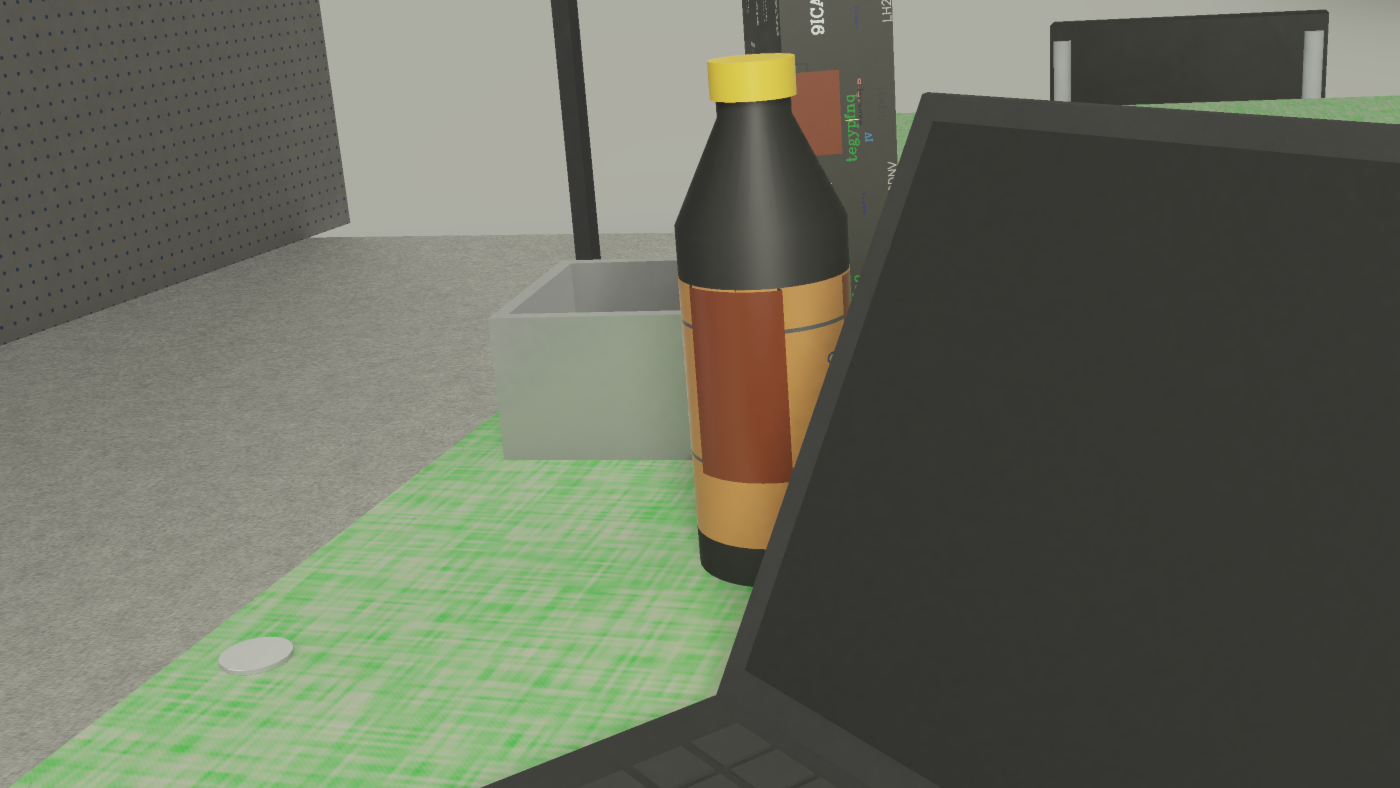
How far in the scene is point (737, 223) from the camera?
0.512 metres

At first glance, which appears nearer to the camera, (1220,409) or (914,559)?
(1220,409)

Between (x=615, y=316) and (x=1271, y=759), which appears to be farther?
(x=615, y=316)

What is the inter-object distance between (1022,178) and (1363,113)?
127.8cm

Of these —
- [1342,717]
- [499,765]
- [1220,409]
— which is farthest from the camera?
[499,765]

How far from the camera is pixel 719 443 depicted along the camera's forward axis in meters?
0.539

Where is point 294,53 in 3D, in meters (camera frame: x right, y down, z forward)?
(-1.525, -1.280, 5.761)

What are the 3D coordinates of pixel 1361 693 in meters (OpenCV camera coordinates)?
(0.131, 0.059, 0.303)

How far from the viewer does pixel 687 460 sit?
0.685 metres

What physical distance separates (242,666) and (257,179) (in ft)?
17.584

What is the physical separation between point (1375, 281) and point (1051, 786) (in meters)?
0.133

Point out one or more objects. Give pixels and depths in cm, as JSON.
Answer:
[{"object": "bottle", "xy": [755, 305], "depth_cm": 51.7}]

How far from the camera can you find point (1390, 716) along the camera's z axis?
297mm

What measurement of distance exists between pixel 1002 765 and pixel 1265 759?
69mm

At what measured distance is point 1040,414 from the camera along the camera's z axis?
384mm

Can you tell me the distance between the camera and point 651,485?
0.657 meters

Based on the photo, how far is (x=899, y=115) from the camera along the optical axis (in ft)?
5.813

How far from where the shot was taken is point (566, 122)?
3.701 meters
